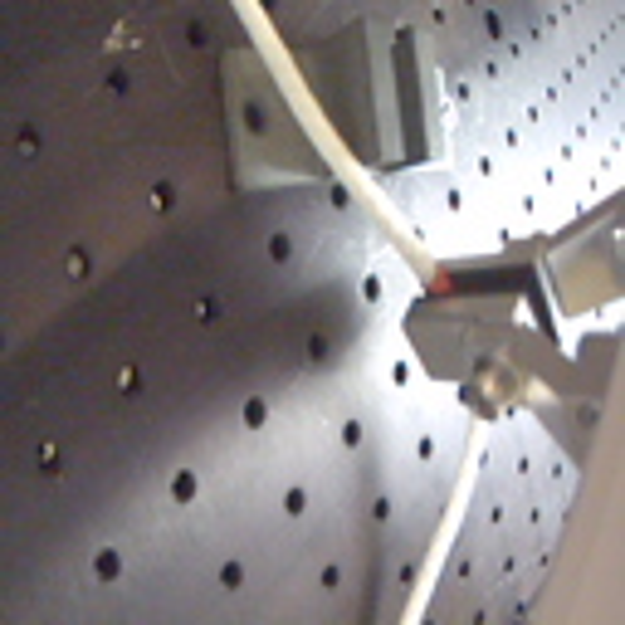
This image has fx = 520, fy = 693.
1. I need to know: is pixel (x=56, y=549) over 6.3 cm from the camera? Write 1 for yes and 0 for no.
1
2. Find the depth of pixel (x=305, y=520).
approximately 14.4 cm
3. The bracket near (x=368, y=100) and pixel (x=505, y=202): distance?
approximately 10.3 cm
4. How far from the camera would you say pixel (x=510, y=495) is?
approximately 20.6 cm
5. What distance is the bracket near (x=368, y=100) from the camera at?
approximately 12.1 cm
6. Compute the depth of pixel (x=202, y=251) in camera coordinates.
approximately 12.5 cm
